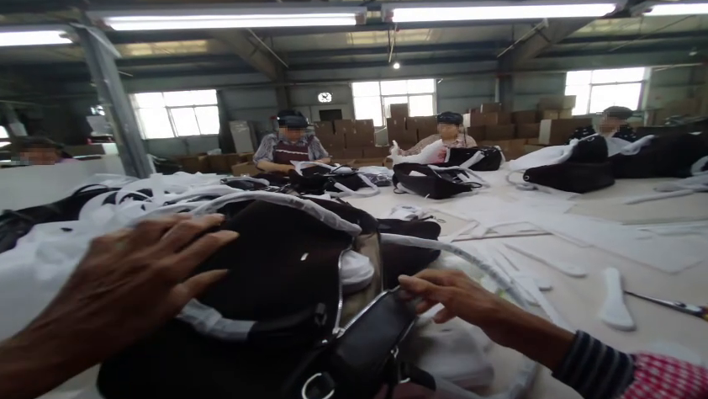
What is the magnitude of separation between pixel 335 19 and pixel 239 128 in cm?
668.8

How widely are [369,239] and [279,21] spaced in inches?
56.49

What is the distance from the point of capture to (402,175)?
1084mm

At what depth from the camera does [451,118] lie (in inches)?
66.47

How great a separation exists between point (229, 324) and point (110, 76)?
1598mm

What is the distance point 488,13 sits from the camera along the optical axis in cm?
103.8

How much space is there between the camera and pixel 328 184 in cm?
114.2

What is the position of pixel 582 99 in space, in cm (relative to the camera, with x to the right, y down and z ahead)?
(615.7, -353.3, 614.4)

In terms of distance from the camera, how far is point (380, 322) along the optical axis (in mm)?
292

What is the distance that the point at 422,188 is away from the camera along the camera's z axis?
101.7 centimetres

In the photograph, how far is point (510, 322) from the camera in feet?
0.850

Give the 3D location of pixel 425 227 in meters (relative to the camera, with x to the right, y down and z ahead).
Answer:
(0.156, 0.079, 0.567)

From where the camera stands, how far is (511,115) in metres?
6.060

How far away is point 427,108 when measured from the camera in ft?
18.215

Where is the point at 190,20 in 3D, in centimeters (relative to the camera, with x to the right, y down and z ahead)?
(-74.0, -107.0, 112.6)
